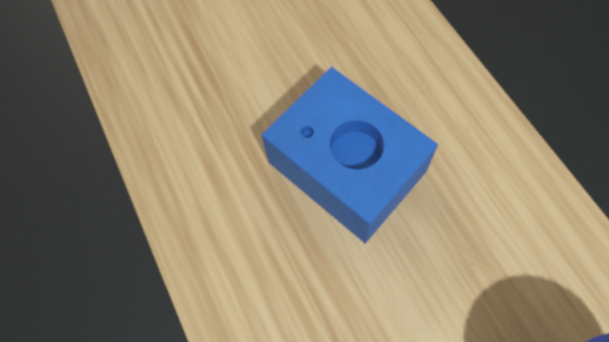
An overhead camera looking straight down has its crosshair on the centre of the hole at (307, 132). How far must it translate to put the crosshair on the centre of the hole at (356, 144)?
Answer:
0.03 meters.
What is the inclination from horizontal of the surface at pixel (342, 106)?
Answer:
0 deg.
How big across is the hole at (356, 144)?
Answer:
0.03 meters.
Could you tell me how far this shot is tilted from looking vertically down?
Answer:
22 deg.
